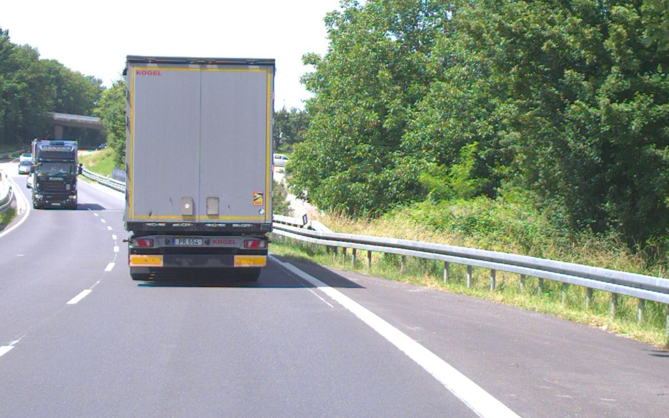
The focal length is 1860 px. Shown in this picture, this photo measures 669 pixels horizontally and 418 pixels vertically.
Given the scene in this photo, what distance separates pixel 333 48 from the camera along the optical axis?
79.4 meters

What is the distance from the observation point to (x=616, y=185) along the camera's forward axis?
38093 millimetres

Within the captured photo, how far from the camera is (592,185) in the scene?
38383mm

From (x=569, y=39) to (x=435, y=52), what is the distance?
39.8 metres

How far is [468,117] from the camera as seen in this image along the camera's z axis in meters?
73.5

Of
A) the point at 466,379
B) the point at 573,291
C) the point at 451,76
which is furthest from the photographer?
the point at 451,76

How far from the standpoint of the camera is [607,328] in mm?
23296

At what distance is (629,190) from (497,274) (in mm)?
3918

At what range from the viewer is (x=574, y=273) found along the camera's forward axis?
2974 cm

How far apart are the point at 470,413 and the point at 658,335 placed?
10235mm

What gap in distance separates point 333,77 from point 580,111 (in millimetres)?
41836

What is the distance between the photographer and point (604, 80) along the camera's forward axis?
36236mm

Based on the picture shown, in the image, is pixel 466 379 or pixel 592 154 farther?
pixel 592 154

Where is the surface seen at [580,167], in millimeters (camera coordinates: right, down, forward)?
(5219, -882, 39580)

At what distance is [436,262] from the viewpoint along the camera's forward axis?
3648 cm

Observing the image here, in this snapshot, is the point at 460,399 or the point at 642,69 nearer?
the point at 460,399

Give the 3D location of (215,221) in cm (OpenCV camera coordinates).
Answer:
(-224, 23, 3505)

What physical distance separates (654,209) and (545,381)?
75.0 feet

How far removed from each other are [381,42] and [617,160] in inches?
1535

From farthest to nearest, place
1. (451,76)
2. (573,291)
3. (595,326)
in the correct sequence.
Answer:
1. (451,76)
2. (573,291)
3. (595,326)

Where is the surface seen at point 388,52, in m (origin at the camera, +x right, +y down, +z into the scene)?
(2.19, -6.32, 75.99)

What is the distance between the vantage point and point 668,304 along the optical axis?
79.4ft

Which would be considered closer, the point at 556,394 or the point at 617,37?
the point at 556,394
